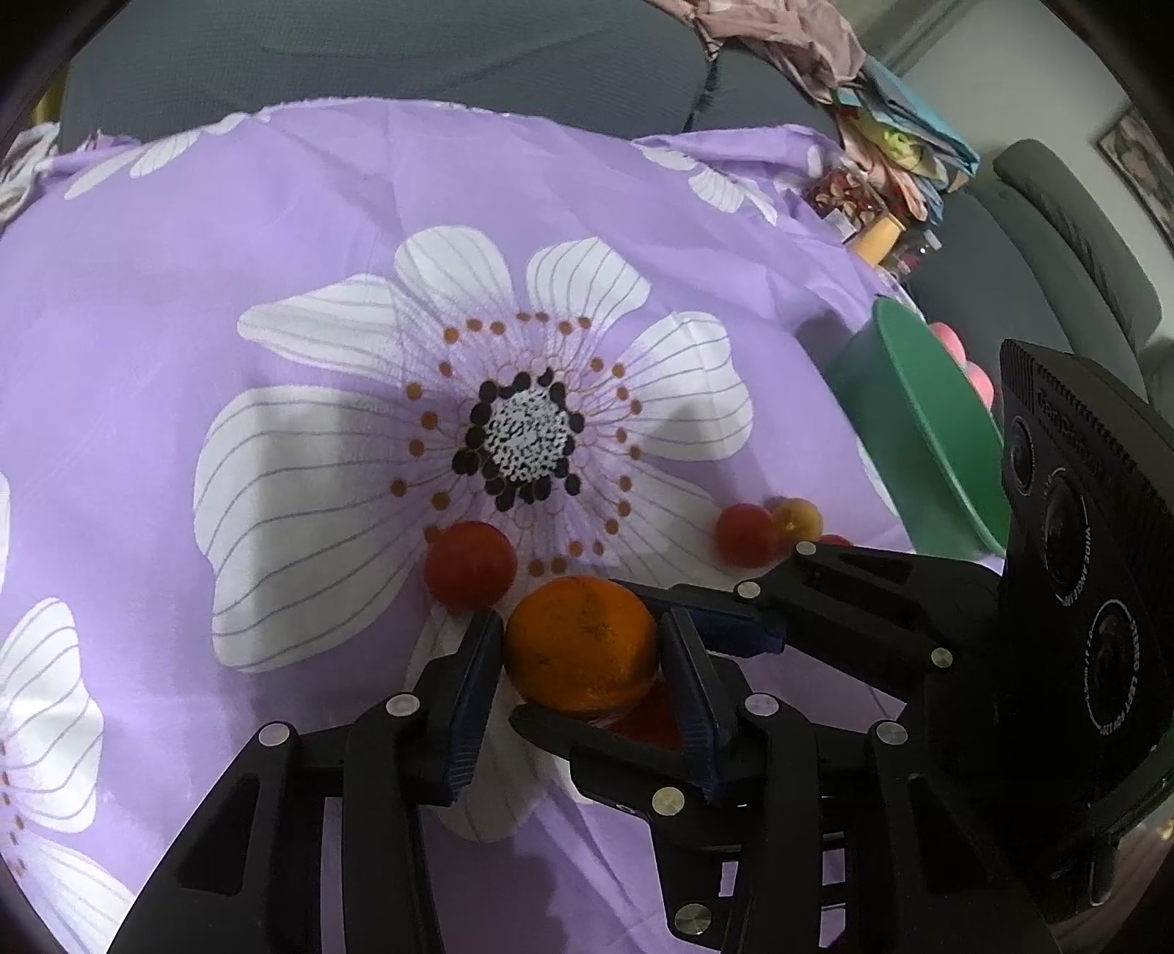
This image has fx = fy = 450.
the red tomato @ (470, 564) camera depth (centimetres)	12.5
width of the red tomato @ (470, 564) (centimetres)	2.6
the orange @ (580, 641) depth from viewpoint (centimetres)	10.4
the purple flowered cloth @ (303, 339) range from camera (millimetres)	119
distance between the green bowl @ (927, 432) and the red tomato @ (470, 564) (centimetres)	22.0
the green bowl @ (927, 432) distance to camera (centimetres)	18.0
